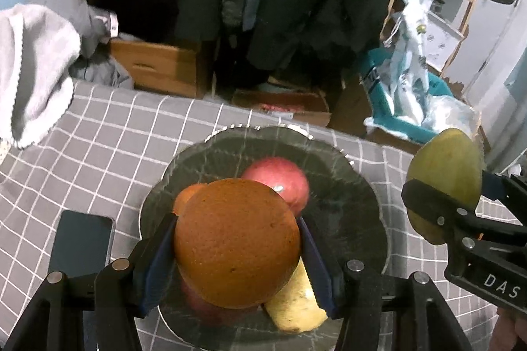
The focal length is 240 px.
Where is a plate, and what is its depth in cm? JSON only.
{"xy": [343, 206], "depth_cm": 24.8}
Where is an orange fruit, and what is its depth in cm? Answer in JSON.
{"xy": [237, 241], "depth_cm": 8.6}
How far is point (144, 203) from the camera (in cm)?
21.0
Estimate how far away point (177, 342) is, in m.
0.175
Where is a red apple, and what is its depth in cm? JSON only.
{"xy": [278, 172], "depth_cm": 21.6}
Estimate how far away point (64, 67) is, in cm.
28.4
